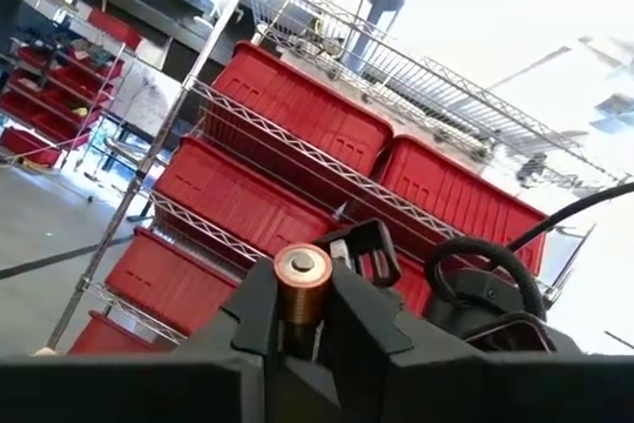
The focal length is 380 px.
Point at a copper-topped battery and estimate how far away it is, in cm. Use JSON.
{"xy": [302, 260], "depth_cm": 9.5}
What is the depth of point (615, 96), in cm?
259.9
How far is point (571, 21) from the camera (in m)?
2.50
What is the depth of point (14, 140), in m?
3.55
